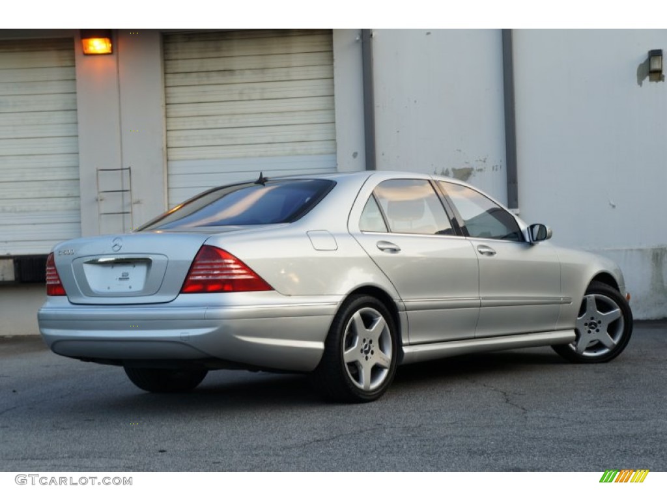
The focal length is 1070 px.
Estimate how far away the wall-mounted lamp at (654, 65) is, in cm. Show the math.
Opposite edges: (655, 49), (656, 81)
Physical span ≈ 37.8 cm
Span in pixels = √((656 - 655)² + (81 - 49)²) = 32 px
Depth = focal length × physical span / span in pixels = 1070 × 37.8 / 32 = 1263.9 cm
